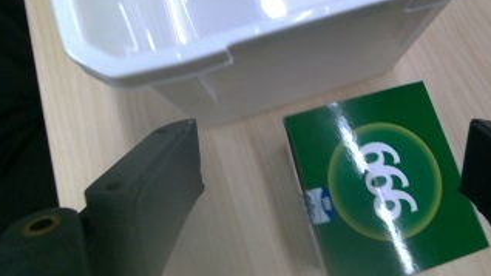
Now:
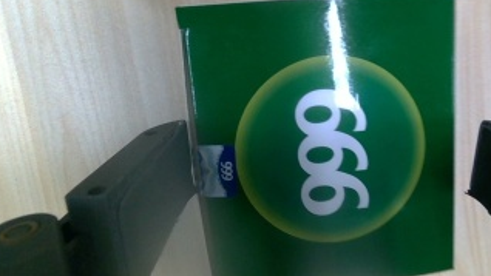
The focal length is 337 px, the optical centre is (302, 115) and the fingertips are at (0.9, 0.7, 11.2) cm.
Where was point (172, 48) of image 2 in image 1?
[250, 164]
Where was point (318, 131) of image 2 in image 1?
[374, 168]
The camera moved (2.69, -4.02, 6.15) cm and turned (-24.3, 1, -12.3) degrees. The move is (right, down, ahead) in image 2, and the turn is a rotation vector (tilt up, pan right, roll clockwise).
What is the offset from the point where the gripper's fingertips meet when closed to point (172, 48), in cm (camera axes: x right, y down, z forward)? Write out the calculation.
In image 1: (250, 164)
Lens distortion: small
With the camera's turn undone = (250, 164) rotated by (24.3, -1, 12.3) degrees = (248, 6)
Shift in x = 248 - 172 = 76 px
Pixels from centre = 248 - 302 = -54 px
Depth = (focal length × move right - pixels from centre × move ahead) / shift = (337 × 2.69 - (-54) × 6.15) / 76 = (906.53 - (-332.1)) / 76 = 1238.63 / 76 = 16.3 cm
Right of the camera = (x - centre x) × depth / focal length = (172 - 302) × 16.3 / 337 = -6.3 cm
Down from the camera = (y - centre y) × depth / focal length = (48 - 115) × 16.3 / 337 = -3.2 cm
Offset = (right, down, depth) - fingertips = (-6.3, -3.2, 16.3) - (0.9, 0.7, 11.2) = (-7.2, -3.9, 5.1) cm
Would closing now pinch that exact spot? no
